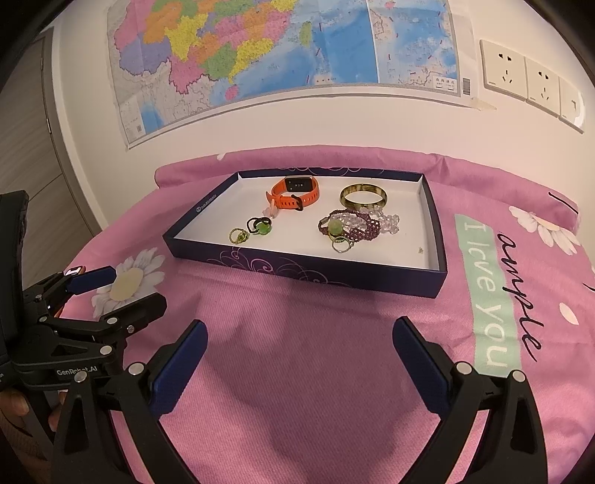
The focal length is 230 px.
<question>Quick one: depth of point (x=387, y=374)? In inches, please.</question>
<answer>5.0</answer>
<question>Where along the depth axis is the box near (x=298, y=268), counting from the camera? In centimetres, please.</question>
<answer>19.1</answer>
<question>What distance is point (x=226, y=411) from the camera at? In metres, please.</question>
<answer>0.122</answer>
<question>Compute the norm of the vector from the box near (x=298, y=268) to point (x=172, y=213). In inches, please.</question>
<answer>11.4</answer>
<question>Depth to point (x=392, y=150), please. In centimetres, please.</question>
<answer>32.5</answer>
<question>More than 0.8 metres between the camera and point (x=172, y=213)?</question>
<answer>no</answer>
